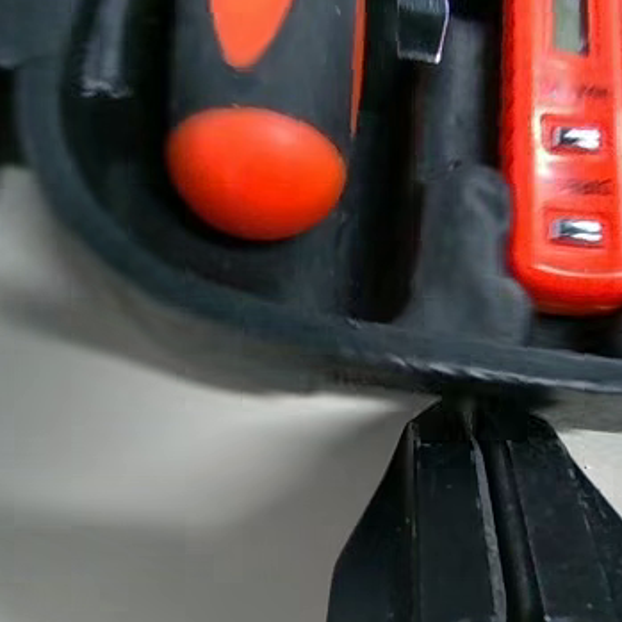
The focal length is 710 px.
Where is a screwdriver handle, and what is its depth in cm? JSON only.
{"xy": [264, 116], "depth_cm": 8.6}
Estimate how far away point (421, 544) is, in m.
0.064
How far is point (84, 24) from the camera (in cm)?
8.4
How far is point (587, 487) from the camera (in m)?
0.077
